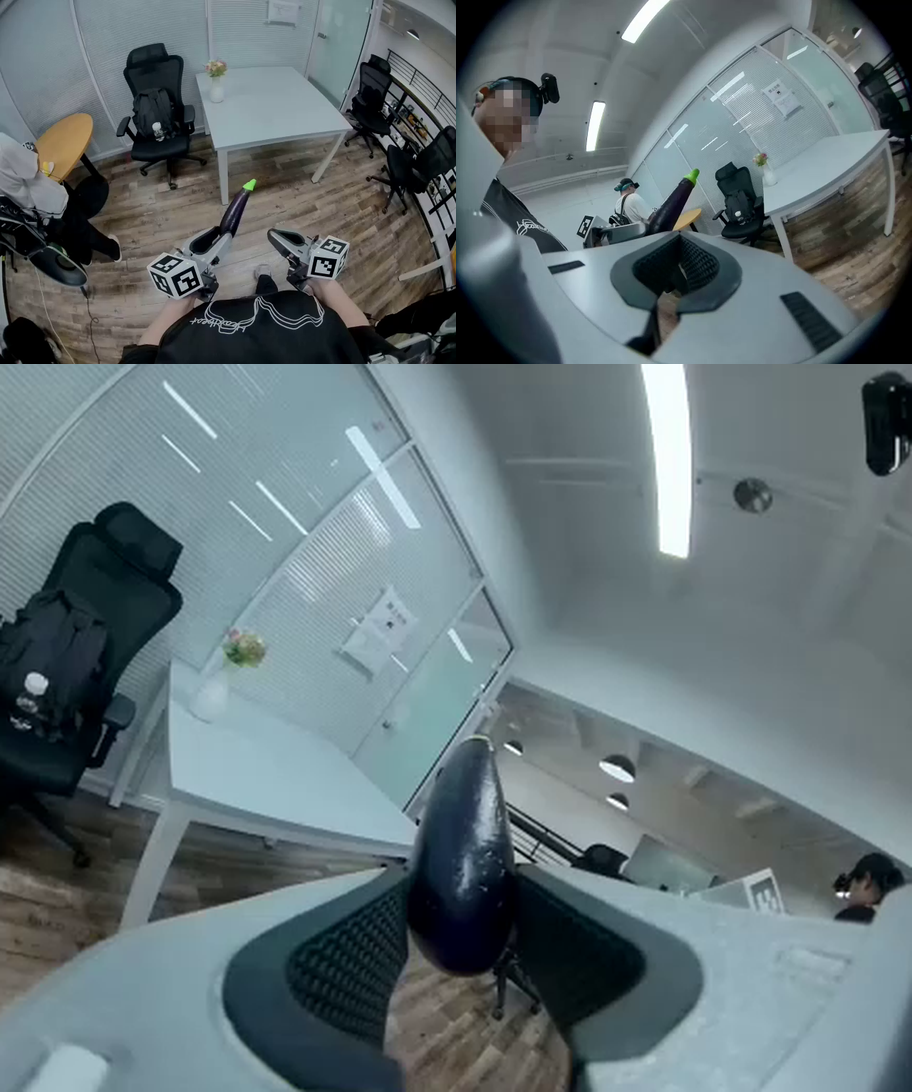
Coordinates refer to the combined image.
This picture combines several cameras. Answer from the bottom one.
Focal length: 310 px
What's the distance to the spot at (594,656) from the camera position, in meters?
2.774 m
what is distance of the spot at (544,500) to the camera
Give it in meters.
2.343 m
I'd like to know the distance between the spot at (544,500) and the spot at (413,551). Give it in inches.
60.1 in
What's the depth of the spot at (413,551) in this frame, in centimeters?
176.4 cm
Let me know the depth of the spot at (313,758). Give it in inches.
52.2 in
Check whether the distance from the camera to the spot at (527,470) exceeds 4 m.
nope
